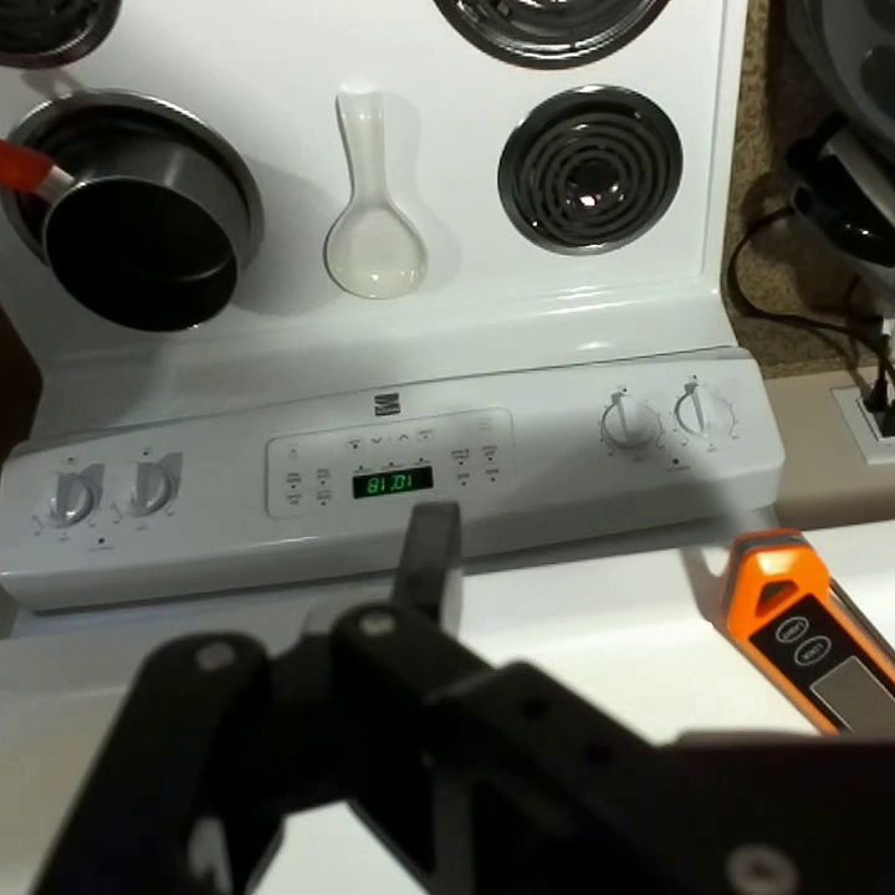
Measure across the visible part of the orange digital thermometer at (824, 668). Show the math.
Actual span ≈ 3.9 cm
Edge pixels: (790, 698), (872, 627)
Span in pixels = √((872 − 790)² + (698 − 627)²) = 108 px
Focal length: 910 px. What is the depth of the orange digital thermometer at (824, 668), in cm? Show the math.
Distance from the camera = focal length × actual span / span in pixels = 910 × 3.9 / 108 = 32.9 cm
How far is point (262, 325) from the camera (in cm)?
98.0
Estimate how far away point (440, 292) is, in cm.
98.5
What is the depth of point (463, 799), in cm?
9.6
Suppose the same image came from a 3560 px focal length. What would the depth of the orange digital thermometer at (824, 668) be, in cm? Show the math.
Distance from the camera = focal length × actual span / span in pixels = 3560 × 3.9 / 108 = 128.6 cm
